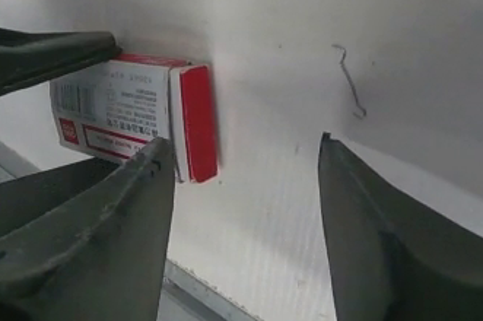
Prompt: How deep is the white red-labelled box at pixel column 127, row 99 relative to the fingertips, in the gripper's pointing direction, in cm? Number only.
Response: 3.4

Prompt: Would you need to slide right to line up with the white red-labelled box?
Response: Nope

